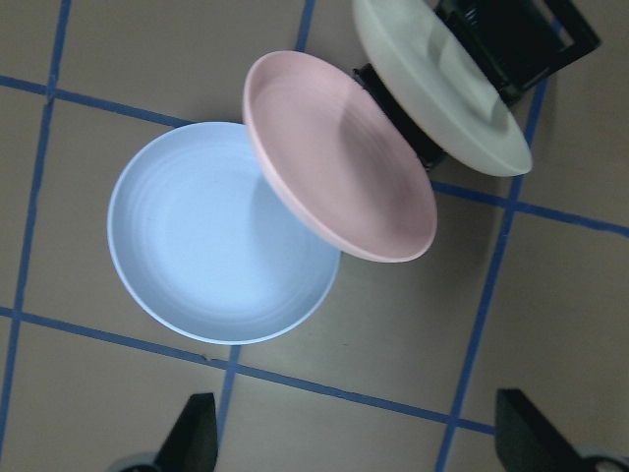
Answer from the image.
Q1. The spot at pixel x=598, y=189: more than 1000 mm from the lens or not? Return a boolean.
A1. False

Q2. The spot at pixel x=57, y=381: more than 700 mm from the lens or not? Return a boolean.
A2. False

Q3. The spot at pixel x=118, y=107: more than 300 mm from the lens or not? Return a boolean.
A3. True

